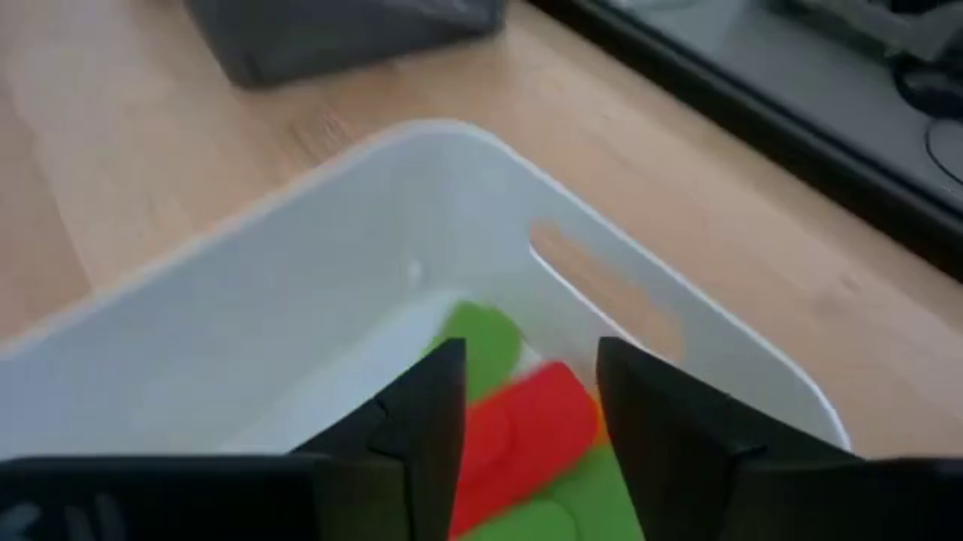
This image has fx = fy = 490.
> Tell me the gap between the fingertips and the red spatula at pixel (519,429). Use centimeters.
4.7 cm
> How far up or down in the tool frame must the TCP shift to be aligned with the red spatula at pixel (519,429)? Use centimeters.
down 4.0 cm
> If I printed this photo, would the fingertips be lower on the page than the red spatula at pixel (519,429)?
no
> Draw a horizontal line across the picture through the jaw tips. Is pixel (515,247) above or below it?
above
